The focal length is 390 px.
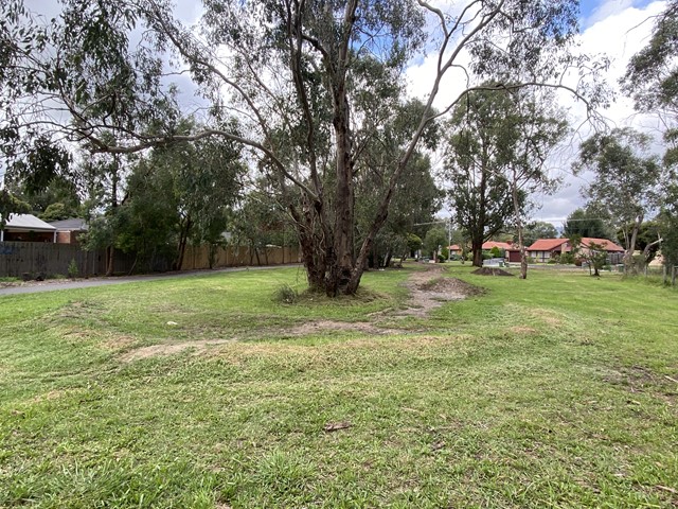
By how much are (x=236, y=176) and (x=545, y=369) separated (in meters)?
8.14

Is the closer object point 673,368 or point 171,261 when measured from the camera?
point 673,368

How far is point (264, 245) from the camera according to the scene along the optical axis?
30484 millimetres

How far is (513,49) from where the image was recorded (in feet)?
33.6

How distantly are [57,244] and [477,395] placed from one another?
781 inches

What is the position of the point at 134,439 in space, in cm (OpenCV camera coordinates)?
(-151, 136, 290)

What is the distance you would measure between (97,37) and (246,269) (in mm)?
21739

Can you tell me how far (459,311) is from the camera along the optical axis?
32.3 feet

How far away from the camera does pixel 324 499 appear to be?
7.34ft

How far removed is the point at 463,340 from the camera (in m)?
6.10

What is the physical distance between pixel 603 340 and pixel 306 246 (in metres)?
7.75

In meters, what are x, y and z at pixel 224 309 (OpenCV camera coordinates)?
(-2.80, 1.33, 9.57)

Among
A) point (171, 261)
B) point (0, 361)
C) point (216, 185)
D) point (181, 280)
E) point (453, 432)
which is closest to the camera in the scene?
point (453, 432)

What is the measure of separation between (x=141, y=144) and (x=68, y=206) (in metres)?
2.23

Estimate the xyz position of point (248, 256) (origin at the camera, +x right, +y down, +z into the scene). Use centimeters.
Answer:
(-756, 13, 3284)

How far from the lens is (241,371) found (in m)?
4.52

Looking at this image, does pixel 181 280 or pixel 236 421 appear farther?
pixel 181 280

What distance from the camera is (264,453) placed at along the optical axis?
2.72m

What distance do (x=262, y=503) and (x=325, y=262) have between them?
32.3 ft

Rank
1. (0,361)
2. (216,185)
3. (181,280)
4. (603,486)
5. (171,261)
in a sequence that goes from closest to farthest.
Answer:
(603,486)
(0,361)
(216,185)
(181,280)
(171,261)

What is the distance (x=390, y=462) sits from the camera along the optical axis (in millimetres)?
2627

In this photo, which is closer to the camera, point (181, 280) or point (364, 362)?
point (364, 362)

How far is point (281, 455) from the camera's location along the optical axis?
2.70 metres
